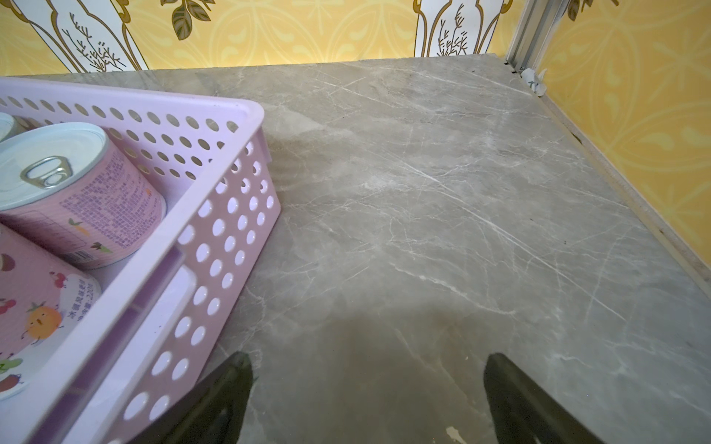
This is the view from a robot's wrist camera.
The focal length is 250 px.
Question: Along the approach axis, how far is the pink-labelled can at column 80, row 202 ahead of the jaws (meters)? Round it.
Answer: 0.07 m.

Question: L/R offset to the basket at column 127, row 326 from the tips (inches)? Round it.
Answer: Left by 3 in.

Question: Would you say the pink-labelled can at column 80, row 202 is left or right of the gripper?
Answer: Left.

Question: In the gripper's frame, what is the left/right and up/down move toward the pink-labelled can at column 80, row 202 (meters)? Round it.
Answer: Left by 0.17 m; up by 0.03 m.

